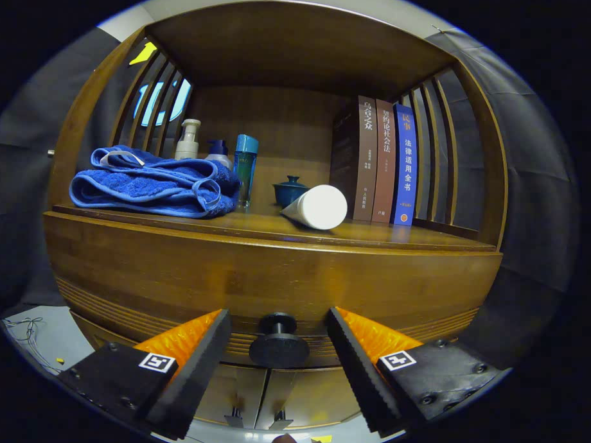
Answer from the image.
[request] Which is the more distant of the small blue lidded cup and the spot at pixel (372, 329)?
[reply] The small blue lidded cup
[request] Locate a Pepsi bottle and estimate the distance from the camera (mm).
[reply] Not in frame
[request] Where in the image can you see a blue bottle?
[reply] (245, 170)
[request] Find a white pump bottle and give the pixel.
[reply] (189, 140)
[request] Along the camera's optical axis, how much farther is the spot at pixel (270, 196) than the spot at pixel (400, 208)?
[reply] 145 mm
